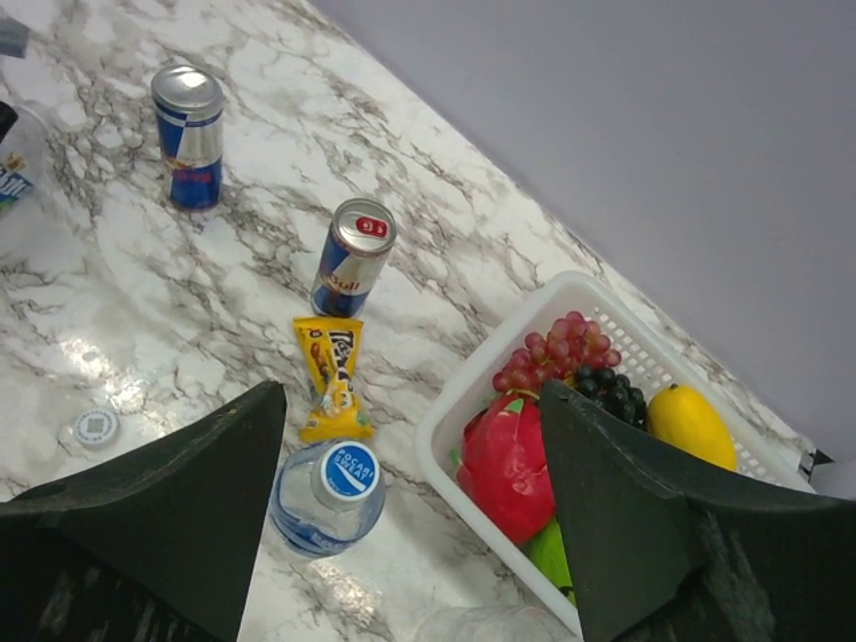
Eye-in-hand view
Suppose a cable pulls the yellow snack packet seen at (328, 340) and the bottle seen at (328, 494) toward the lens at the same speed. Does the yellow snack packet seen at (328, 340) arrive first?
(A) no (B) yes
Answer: (A) no
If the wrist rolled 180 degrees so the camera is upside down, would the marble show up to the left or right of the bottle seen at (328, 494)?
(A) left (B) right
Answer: (B) right
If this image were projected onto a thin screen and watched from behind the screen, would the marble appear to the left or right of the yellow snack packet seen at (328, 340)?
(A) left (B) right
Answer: (B) right
